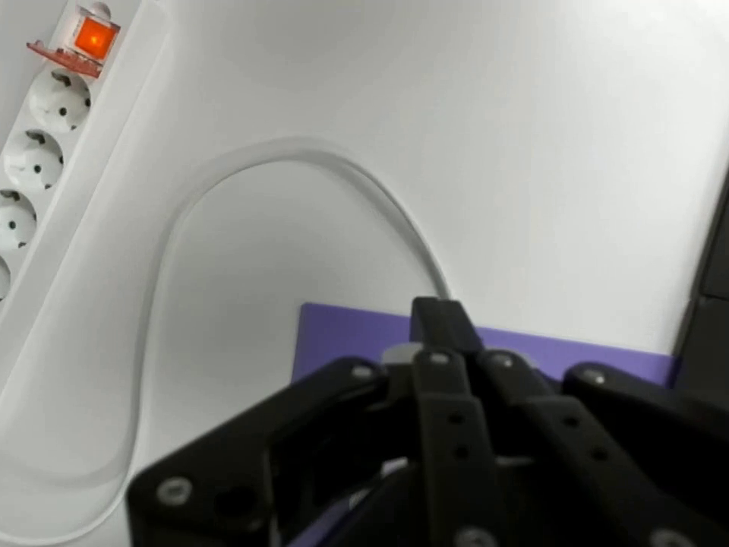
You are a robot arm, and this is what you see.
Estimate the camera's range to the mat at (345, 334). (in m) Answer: Close to 0.391 m.
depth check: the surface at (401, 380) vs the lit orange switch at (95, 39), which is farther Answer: Looks like the lit orange switch at (95, 39).
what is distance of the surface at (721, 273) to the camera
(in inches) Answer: Close to 14.9 in.
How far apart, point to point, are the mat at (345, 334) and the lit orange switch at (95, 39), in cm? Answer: I get 25.1 cm.
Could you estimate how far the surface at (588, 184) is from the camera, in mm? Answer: Somewhere near 381 mm.
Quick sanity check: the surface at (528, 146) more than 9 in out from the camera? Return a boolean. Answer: True
